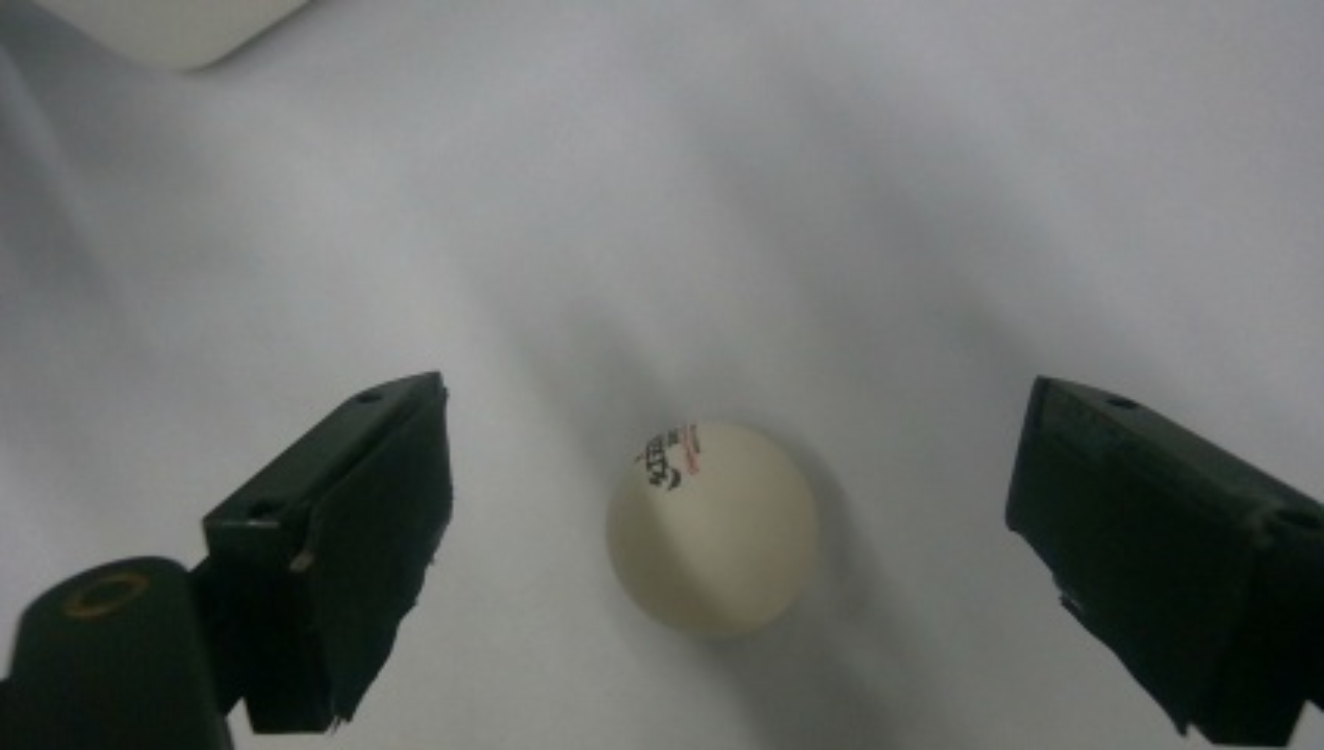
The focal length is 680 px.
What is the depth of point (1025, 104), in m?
0.159
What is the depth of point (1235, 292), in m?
0.152
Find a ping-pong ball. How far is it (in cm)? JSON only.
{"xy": [713, 526], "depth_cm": 11.3}
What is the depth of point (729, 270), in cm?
15.8
